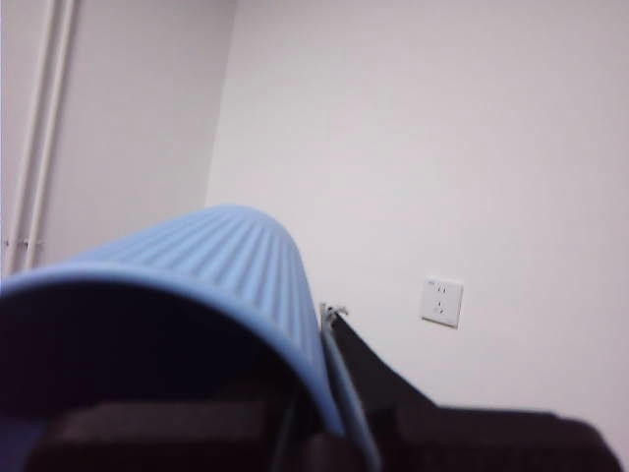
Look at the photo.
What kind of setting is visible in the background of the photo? The background shows an indoor room with plain, pale walls.
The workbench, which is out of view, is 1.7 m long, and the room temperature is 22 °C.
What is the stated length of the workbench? The stated length of the workbench is 1.7 m.
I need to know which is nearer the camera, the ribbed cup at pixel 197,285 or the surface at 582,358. the ribbed cup at pixel 197,285
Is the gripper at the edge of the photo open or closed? The gripper appears to be open, with its dark fingers set apart at the bottom of the view.
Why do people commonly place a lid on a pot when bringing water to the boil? A lid traps heat and steam, so the water boils sooner.
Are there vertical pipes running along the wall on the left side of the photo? Yes, there are.
